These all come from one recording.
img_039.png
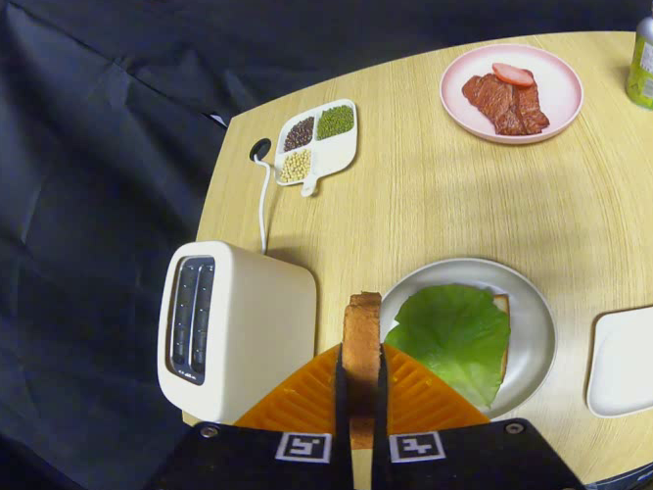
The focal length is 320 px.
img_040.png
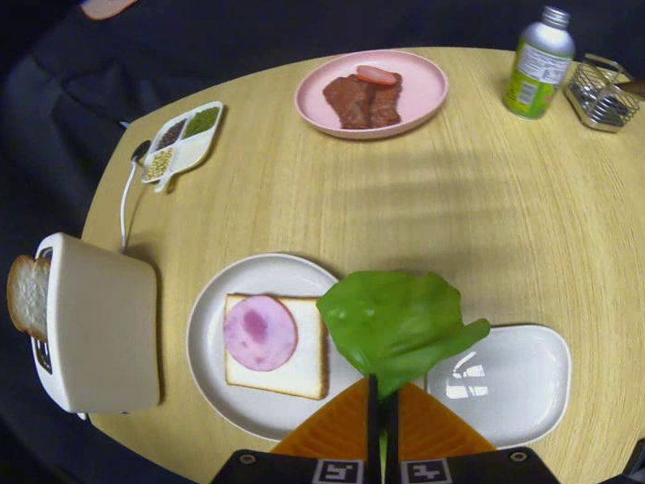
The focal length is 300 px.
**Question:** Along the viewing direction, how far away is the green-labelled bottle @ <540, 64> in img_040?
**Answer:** ~21 centimetres

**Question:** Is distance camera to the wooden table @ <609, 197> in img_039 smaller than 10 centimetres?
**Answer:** no

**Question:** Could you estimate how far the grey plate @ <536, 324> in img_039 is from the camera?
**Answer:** ~26 centimetres

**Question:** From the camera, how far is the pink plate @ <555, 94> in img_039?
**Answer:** ~32 centimetres

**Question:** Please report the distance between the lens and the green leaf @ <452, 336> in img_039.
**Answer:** ~29 centimetres

